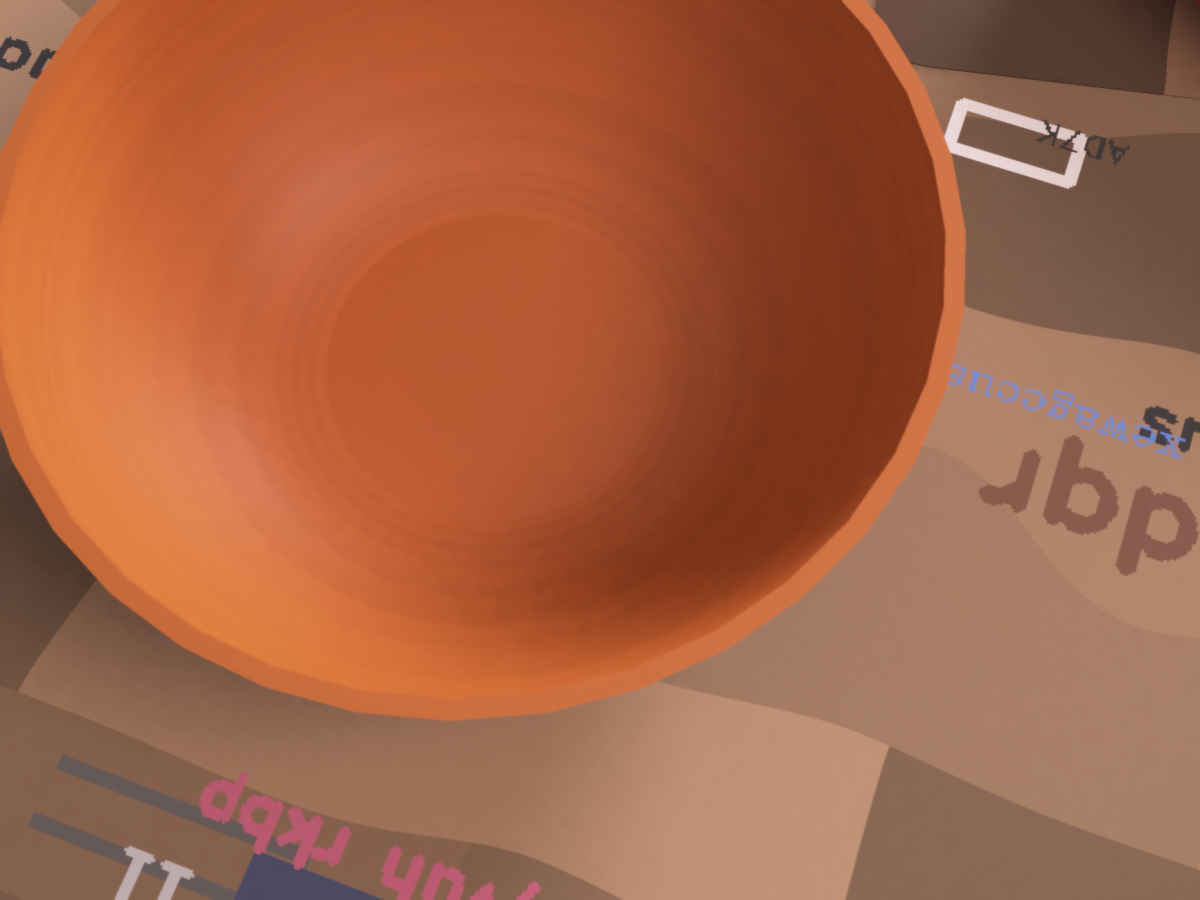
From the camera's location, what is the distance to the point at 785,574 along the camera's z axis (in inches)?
9.22

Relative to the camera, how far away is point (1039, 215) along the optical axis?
30.7 centimetres

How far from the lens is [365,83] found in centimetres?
29.7

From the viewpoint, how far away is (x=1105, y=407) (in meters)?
0.293

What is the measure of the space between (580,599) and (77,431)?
3.27 inches

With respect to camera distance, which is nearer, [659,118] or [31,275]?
[31,275]

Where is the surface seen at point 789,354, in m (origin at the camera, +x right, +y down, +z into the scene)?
(0.032, -0.016, 0.280)

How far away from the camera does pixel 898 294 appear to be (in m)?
0.259

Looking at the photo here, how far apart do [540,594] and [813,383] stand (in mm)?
57

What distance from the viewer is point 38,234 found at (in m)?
0.258

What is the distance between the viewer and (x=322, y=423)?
28.9 centimetres

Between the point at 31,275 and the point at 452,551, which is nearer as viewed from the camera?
the point at 31,275

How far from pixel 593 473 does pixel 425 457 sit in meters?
0.029

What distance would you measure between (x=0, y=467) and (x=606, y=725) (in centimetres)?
11.7

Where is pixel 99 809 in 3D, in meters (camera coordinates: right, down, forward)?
(-0.082, 0.059, 0.269)

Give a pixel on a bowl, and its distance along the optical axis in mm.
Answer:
(472, 328), 295 mm

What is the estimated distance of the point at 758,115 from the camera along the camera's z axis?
0.286 metres

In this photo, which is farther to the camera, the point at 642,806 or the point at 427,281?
the point at 427,281
